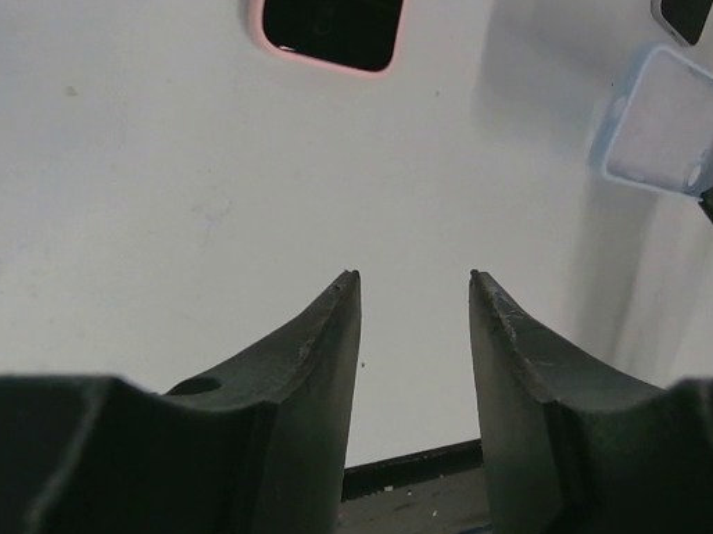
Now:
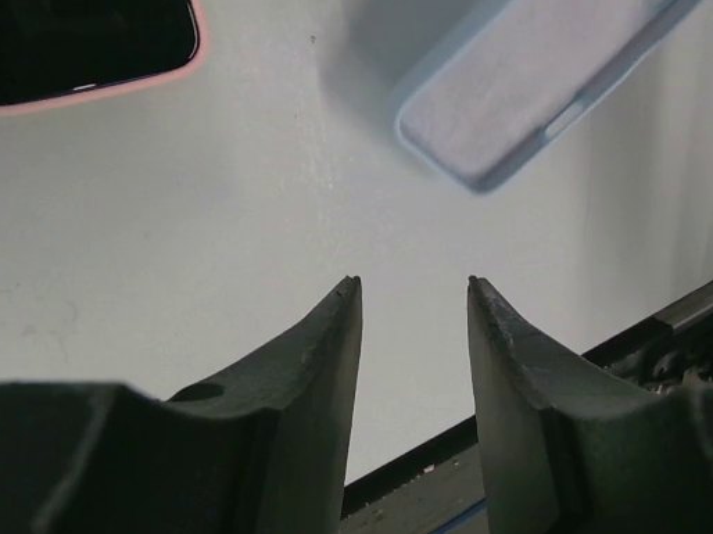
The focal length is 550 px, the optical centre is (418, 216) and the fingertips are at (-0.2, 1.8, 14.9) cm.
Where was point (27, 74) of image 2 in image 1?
[299, 35]
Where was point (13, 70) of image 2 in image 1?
[294, 29]
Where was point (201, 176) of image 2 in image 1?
[349, 149]
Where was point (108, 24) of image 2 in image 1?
[349, 28]
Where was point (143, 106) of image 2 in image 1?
[344, 87]
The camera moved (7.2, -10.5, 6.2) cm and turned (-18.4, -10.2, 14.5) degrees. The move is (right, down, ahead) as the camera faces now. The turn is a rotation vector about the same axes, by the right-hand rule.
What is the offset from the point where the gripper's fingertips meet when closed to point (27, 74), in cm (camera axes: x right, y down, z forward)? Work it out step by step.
Match in image 1: (299, 35)
Lens distortion: small
Without the rotation = (299, 35) rotated by (18.4, 10.2, -14.5) degrees = (316, -150)
Shift in x = 316 − 27 = 289 px
Pixels from centre = 316 − 418 = -102 px
Depth = (focal length × move right − pixels from centre × move ahead) / shift = (550 × 7.2 − (-102) × 6.2) / 289 = (3960 − (-632.4)) / 289 = 4592.4 / 289 = 15.9 cm
Right of the camera = (x − centre x) × depth / focal length = (27 − 418) × 15.9 / 550 = -11.3 cm
Down from the camera = (y − centre y) × depth / focal length = (74 − 216) × 15.9 / 550 = -4.1 cm
From the fingertips = (right, down, depth) − fingertips = (-11.3, -4.1, 15.9) − (-0.2, 1.8, 14.9) = (-11.1, -5.9, 1.0) cm
Between the fingers? no
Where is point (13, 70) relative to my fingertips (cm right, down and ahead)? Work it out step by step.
Match in image 1: (294, 29)
Lens distortion: small
Without the rotation = (294, 29) rotated by (18.4, 10.2, -14.5) degrees = (309, -155)
Shift in x = 309 − 13 = 296 px
Pixels from centre = 309 − 418 = -109 px
Depth = (focal length × move right − pixels from centre × move ahead) / shift = (550 × 7.2 − (-109) × 6.2) / 296 = (3960 − (-675.8)) / 296 = 4635.8 / 296 = 15.7 cm
Right of the camera = (x − centre x) × depth / focal length = (13 − 418) × 15.7 / 550 = -11.6 cm
Down from the camera = (y − centre y) × depth / focal length = (70 − 216) × 15.7 / 550 = -4.2 cm
From the fingertips = (right, down, depth) − fingertips = (-11.6, -4.2, 15.7) − (-0.2, 1.8, 14.9) = (-11.4, -6.0, 0.8) cm
Between the fingers? no
